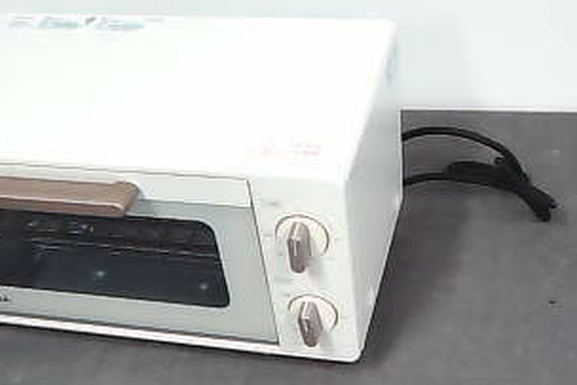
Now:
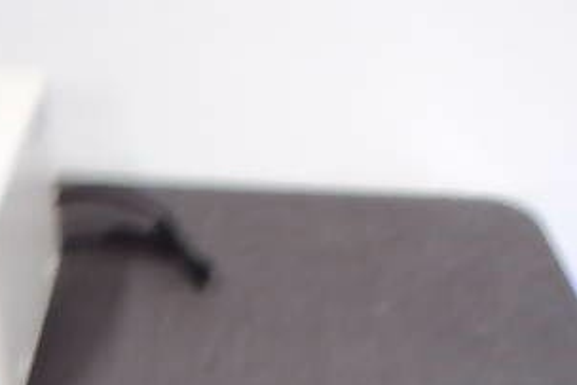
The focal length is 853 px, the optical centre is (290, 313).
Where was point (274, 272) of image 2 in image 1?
out of view
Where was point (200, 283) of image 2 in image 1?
[542, 219]
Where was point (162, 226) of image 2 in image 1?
[501, 161]
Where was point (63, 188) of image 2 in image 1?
[406, 125]
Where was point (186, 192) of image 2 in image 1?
[533, 121]
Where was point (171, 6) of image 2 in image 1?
out of view
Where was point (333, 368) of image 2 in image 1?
out of view
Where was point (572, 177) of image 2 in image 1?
out of view
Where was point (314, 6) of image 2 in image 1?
out of view
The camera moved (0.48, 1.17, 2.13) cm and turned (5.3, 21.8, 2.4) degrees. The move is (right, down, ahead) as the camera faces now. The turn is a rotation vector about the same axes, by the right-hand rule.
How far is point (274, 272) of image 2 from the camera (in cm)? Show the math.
Same point in image 1: out of view, so can't triangulate
Estimated depth: about 82.9 cm
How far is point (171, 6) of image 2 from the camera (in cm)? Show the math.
Same point in image 1: out of view, so can't triangulate
Estimated depth: about 81.3 cm
